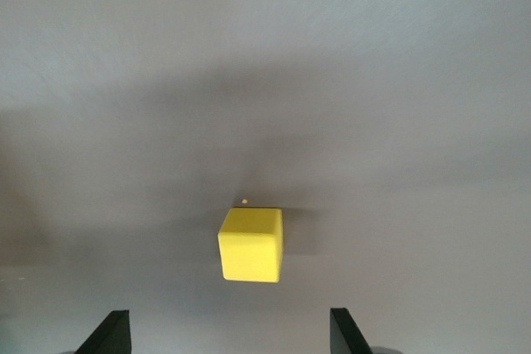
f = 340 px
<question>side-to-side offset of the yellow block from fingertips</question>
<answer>Right 10mm</answer>
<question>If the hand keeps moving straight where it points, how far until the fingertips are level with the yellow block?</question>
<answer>118mm</answer>
